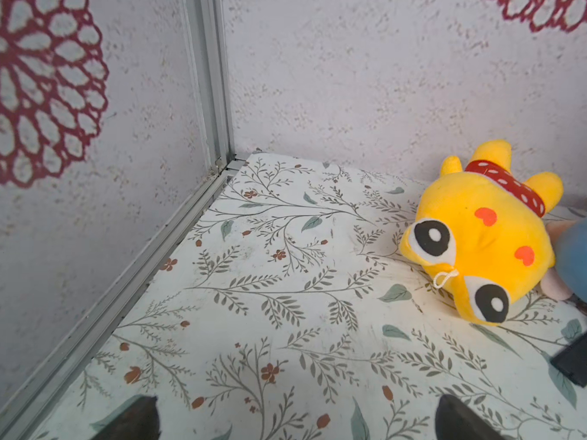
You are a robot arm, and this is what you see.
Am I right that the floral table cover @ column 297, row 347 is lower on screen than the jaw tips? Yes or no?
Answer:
no
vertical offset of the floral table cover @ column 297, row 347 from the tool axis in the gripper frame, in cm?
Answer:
down: 7.9
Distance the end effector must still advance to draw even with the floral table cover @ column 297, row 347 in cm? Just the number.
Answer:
10.6
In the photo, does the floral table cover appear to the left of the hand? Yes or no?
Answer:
yes
